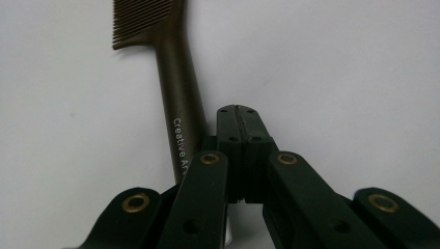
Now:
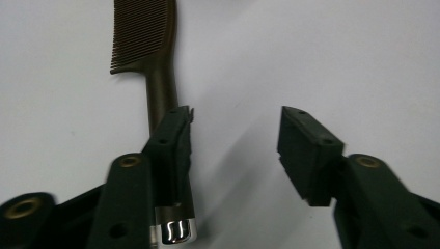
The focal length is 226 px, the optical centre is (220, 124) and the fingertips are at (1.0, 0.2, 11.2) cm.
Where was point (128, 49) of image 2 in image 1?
[131, 19]
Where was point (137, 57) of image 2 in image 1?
[142, 28]
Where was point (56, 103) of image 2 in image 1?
[53, 81]
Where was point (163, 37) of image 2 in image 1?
[172, 2]
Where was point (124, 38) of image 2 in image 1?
[125, 7]
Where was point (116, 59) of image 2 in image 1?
[118, 32]
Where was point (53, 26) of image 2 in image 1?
out of view
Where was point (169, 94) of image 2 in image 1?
[185, 67]
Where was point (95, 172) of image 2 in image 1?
[100, 161]
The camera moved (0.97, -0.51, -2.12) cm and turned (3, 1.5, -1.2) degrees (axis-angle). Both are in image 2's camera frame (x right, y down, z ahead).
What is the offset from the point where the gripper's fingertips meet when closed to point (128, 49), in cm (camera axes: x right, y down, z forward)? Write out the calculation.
Same point in image 1: (131, 19)
Lens distortion: small
Without the rotation = (131, 19) rotated by (-3, -1.5, 1.2) degrees = (128, 30)
Disparity in y = 30 - 49 = -19 px
Pixels from centre = 30 - 124 = -94 px
Depth = (focal length · move down - pixels from centre · move ahead) / disparity = (226 · (-0.51) - (-94) · (-2.12)) / (-19) = (-115.26 - 199.28) / (-19) = -314.54 / (-19) = 16.6 cm
Right of the camera ≈ -6.8 cm
Down from the camera ≈ -5.6 cm
Offset = (right, down, depth) - fingertips = (-6.8, -5.6, 16.6) - (1.0, 0.2, 11.2) = (-7.8, -5.8, 5.4) cm
Between the fingers? no
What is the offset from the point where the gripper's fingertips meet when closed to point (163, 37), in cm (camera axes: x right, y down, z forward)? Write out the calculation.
Same point in image 1: (172, 2)
Lens distortion: small
Without the rotation = (172, 2) rotated by (-3, -1.5, 1.2) degrees = (170, 15)
Disparity in y = 15 - 37 = -22 px
Pixels from centre = 15 - 124 = -109 px
Depth = (focal length · move down - pixels from centre · move ahead) / disparity = (226 · (-0.51) - (-109) · (-2.12)) / (-22) = (-115.26 - 231.08) / (-22) = -346.34 / (-22) = 15.7 cm
Right of the camera = (x - centre x) · depth / focal length = (163 - 220) · 15.7 / 226 = -4.0 cm
Down from the camera = (y - centre y) · depth / focal length = (37 - 124) · 15.7 / 226 = -6.0 cm
Offset = (right, down, depth) - fingertips = (-4.0, -6.0, 15.7) - (1.0, 0.2, 11.2) = (-5.0, -6.2, 4.5) cm
Between the fingers? no
